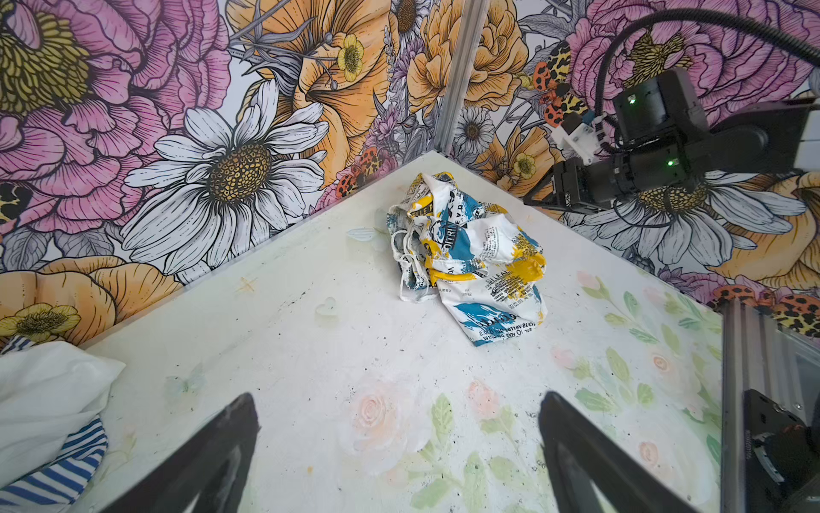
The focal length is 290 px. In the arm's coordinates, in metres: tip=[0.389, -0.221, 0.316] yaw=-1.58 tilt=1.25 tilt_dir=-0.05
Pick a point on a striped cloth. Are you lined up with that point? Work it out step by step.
Striped cloth: at (66, 466)
Spot straight below the gripper: (369, 511)
Gap right in the picture: about -0.302 m
Gap up in the picture: about 0.031 m
Picture right, in the arm's axes = (cos(yaw), sin(yaw)) = (cos(-1.58), sin(-1.58)) = (-0.009, -1.000)
Picture up, in the arm's axes = (-sin(yaw), cos(yaw)) = (1.000, -0.009)
Move = gap right * picture right + gap up * picture up = -0.302 * (-0.009, -1.000) + 0.031 * (1.000, -0.009) = (0.034, 0.302) m
Target = tip + move = (0.389, -0.221) + (0.034, 0.302) = (0.423, 0.081) m
Length of the move = sqrt(0.034^2 + 0.302^2) = 0.304 m
Lined up (within 0.02 m)? 0.304 >= 0.02, so no
